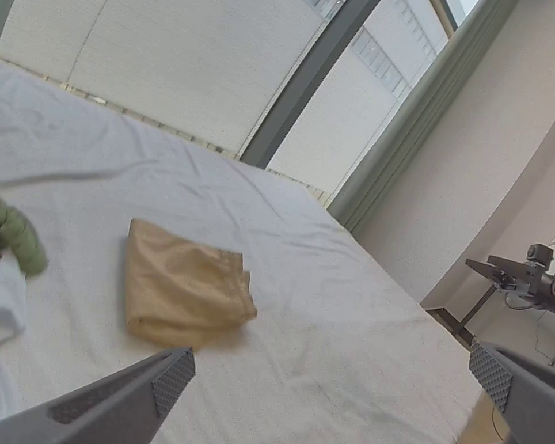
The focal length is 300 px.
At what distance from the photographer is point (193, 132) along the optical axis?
1471 mm

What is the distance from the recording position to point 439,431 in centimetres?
54.4

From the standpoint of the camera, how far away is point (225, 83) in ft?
4.641

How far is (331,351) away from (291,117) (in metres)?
1.268

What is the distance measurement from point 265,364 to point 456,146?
212.5 centimetres

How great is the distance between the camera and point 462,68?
5.984 feet

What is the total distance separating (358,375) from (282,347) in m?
0.192

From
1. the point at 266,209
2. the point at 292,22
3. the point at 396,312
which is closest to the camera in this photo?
the point at 396,312

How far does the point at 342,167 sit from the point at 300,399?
179.0 cm

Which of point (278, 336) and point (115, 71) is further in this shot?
point (115, 71)

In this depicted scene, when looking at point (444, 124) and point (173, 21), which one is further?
point (444, 124)

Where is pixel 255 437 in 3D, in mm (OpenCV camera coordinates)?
(-40, 306, 377)

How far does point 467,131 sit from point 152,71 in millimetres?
2100

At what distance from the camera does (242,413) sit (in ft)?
1.328

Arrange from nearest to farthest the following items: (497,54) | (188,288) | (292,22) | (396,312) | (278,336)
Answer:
1. (188,288)
2. (278,336)
3. (396,312)
4. (292,22)
5. (497,54)

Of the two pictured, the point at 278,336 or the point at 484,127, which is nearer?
the point at 278,336

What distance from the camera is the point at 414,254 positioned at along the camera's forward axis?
79.81 inches

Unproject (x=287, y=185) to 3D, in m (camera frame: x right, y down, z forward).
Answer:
(0.055, -0.207, 1.694)

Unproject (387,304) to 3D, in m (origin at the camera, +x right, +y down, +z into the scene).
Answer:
(0.397, 0.308, 1.031)

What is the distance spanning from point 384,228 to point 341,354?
1729 mm

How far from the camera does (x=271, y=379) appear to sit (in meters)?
0.492

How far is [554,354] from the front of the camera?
1699mm

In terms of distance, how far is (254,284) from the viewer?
0.702 m
